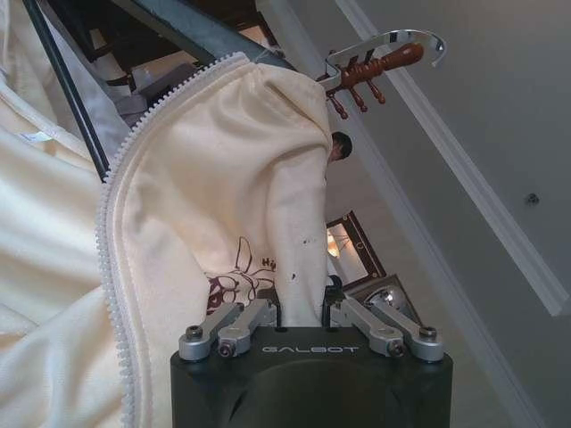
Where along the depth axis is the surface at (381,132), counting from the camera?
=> 12 ft
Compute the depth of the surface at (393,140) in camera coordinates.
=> 12 ft
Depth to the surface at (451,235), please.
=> 10 ft
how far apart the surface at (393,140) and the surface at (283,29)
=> 8 ft
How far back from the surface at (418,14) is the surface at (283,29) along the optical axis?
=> 7 ft
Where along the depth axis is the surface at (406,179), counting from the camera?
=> 12 ft
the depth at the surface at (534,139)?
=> 7 ft
